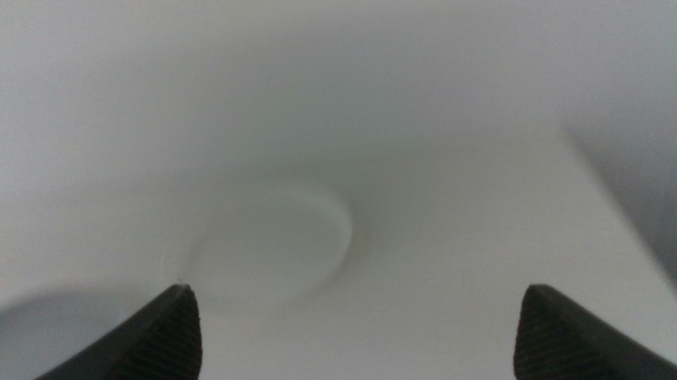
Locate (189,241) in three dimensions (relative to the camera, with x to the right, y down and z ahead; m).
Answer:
(-0.152, 0.053, 0.531)

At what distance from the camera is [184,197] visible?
0.61 m

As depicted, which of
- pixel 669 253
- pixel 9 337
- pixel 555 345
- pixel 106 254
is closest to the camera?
pixel 555 345

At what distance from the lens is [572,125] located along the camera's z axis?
628 mm

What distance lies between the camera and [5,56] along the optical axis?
570 millimetres

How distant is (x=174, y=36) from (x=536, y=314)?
0.54 metres

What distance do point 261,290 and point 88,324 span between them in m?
0.16

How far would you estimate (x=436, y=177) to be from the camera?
572 millimetres

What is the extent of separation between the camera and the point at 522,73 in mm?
594

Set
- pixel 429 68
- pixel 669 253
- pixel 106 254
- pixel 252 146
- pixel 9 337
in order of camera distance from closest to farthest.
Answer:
pixel 9 337 < pixel 106 254 < pixel 429 68 < pixel 252 146 < pixel 669 253

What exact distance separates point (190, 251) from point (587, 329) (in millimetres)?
469

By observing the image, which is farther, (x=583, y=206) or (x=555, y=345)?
(x=583, y=206)

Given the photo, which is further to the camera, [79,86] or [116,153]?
[116,153]

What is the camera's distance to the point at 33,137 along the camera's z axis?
2.053 ft

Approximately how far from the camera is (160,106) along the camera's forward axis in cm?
60.5

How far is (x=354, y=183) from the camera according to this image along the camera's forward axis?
58.6 centimetres

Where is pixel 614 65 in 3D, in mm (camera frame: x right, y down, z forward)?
(305, -138, 590)

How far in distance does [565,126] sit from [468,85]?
0.13 meters

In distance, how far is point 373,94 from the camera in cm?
60.3

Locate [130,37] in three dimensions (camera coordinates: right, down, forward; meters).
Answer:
(-0.225, -0.165, 0.562)

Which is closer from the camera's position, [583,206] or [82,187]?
[583,206]

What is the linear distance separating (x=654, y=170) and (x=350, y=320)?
1.528 ft

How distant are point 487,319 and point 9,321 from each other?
0.42 meters
